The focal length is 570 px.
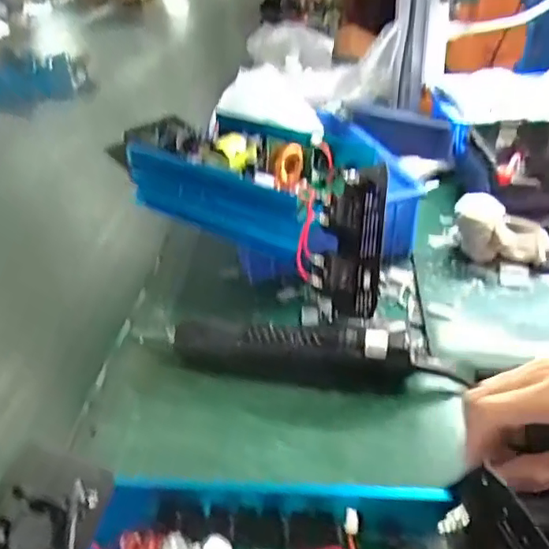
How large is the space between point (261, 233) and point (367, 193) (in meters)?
0.11

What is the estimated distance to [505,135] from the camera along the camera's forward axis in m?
0.70

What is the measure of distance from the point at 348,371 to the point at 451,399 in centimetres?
8.3

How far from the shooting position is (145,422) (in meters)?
0.44

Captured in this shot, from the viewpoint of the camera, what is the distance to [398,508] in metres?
0.31

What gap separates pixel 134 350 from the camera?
0.50 m

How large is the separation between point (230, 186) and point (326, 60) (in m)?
0.72

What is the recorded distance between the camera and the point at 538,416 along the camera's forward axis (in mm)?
320

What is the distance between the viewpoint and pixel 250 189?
49.8cm

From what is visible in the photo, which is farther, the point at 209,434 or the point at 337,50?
the point at 337,50

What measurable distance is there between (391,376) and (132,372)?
0.21 metres

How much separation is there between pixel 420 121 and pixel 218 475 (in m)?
0.52

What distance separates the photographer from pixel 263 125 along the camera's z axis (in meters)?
0.60

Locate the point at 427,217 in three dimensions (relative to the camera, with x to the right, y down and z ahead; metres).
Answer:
(0.180, -0.067, 0.670)

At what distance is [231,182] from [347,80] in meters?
0.49

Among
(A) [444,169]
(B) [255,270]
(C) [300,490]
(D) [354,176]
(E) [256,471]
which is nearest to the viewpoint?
(C) [300,490]

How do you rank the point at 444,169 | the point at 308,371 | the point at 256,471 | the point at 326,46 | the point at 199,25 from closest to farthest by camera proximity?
1. the point at 256,471
2. the point at 308,371
3. the point at 444,169
4. the point at 326,46
5. the point at 199,25

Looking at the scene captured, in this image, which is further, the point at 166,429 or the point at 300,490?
the point at 166,429

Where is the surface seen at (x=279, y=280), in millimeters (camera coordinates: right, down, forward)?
(5, 6, 574)

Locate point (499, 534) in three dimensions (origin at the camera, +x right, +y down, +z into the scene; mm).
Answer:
(114, 132, 289)

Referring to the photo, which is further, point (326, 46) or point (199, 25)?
point (199, 25)

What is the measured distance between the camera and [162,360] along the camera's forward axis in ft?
1.59

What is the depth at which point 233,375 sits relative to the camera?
0.47 m
